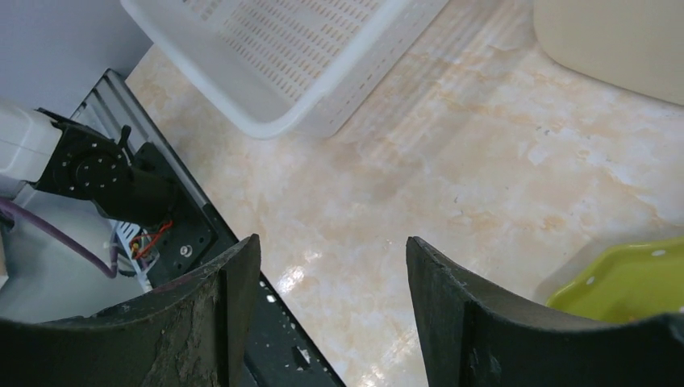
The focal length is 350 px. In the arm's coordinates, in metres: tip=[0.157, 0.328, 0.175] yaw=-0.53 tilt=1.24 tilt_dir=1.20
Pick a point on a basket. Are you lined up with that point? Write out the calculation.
Basket: at (285, 60)
Spot straight below the gripper: (416, 279)
Error right in the image ≈ -0.132 m
Error up in the image ≈ 0.253 m
Image right, in the arm's axes = (cos(yaw), sin(yaw)) = (cos(-0.53), sin(-0.53)) = (0.863, -0.506)
Image up, in the arm's axes = (-sin(yaw), cos(yaw)) = (0.506, 0.863)
Move = error right × image right + error up × image up = -0.132 × (0.863, -0.506) + 0.253 × (0.506, 0.863) = (0.014, 0.285) m
Target = tip + move = (0.157, 0.328) + (0.014, 0.285) = (0.171, 0.613) m
Length of the move = √(0.014² + 0.285²) = 0.285 m
Lined up (within 0.02 m)? 0.285 ≥ 0.02, so no
